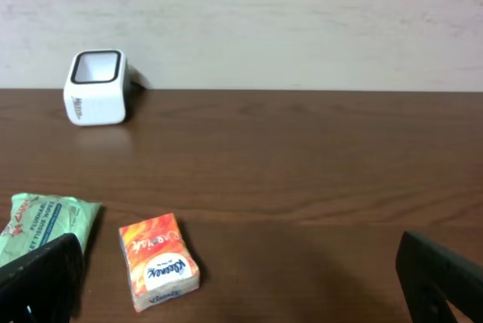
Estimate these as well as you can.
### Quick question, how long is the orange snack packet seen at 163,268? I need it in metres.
I'd say 0.069 m.

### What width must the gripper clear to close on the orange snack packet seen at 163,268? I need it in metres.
0.048 m wide.

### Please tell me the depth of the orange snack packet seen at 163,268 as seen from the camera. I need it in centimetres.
It's roughly 24.2 cm from the lens.

